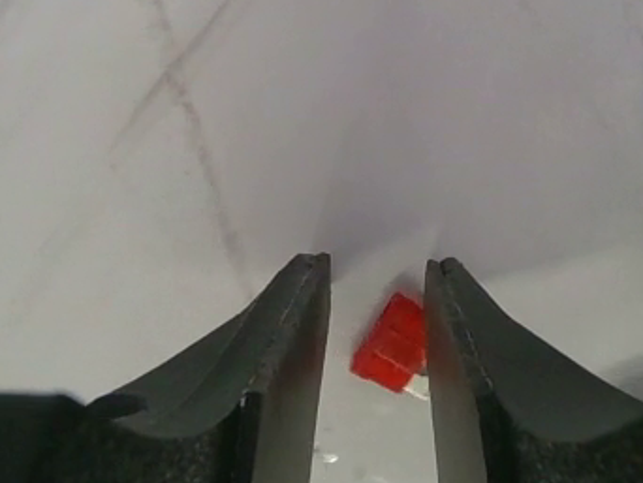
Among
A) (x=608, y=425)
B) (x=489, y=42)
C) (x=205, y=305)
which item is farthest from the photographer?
(x=205, y=305)

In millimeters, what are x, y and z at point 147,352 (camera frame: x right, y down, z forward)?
(-36, 23, 162)

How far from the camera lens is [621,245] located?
14.3 cm

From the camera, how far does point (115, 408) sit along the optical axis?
0.075 meters

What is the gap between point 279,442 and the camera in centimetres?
8.3

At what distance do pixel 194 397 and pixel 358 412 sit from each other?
0.279 feet

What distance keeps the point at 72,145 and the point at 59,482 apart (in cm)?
12.6

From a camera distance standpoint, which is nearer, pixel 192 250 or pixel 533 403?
pixel 533 403

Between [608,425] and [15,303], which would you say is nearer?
[608,425]

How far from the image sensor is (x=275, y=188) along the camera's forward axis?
15.0 centimetres

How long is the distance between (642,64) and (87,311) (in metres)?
0.123

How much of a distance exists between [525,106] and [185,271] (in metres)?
0.077

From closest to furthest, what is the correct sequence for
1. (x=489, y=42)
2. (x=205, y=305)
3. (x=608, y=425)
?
1. (x=608, y=425)
2. (x=489, y=42)
3. (x=205, y=305)

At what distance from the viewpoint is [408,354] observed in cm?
15.2

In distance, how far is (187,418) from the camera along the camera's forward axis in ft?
0.236

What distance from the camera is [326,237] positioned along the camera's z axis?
0.151m

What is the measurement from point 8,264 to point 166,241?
34 millimetres

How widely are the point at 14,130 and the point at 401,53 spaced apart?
8.0 centimetres

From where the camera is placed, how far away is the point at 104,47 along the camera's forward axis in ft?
0.480

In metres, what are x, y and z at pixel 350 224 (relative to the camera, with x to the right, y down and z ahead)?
(0.006, -0.004, 0.150)

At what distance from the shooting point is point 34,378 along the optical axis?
16.7cm

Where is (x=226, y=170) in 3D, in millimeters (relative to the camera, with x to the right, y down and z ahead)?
(-19, -15, 150)
